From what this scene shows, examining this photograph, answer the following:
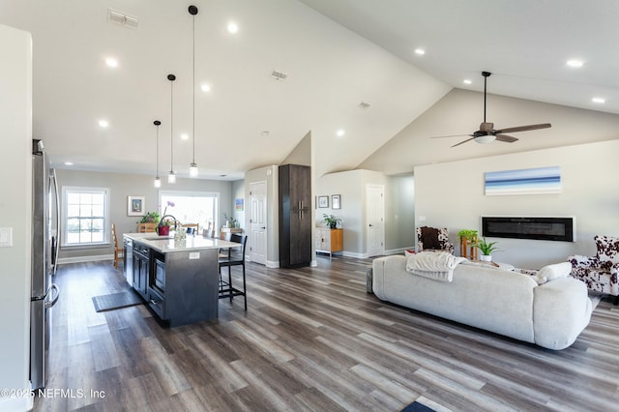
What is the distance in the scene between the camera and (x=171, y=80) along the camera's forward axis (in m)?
4.69

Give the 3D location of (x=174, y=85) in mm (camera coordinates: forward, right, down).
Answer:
(4801, -2100, -1874)

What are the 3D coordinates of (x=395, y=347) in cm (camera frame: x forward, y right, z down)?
(296, 82, 136)

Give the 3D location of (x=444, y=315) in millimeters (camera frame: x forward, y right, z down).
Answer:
(3533, 1546, 1258)

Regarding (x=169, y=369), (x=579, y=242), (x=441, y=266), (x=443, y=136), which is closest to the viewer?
(x=169, y=369)

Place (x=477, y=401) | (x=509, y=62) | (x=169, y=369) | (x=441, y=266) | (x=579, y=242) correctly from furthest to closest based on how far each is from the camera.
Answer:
(x=579, y=242), (x=509, y=62), (x=441, y=266), (x=169, y=369), (x=477, y=401)

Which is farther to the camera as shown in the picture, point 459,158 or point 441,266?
point 459,158

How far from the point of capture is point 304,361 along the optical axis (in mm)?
2725

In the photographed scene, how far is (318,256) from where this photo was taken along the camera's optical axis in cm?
869

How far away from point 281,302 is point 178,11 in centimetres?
399

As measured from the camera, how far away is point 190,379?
244 cm

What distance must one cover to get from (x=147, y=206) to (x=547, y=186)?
31.7 ft

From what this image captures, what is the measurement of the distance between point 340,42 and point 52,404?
17.3 ft

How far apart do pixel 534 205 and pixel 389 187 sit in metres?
3.70

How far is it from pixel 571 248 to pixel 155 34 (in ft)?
24.4

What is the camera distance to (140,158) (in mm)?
6473

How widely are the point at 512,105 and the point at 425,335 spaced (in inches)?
210

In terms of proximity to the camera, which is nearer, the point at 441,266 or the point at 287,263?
the point at 441,266

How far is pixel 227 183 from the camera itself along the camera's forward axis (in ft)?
35.0

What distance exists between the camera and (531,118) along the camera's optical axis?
6.03 m

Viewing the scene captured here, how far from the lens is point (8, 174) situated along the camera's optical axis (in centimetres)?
199

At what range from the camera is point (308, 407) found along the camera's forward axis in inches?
82.0

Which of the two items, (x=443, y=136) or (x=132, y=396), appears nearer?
(x=132, y=396)
